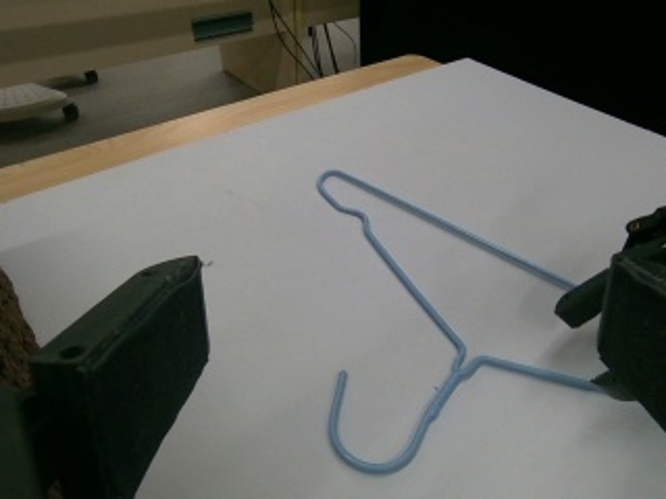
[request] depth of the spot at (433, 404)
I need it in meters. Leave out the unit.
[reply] 0.249
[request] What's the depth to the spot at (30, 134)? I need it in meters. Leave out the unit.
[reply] 1.578
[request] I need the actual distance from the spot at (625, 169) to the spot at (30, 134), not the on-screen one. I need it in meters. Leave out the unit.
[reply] 1.772
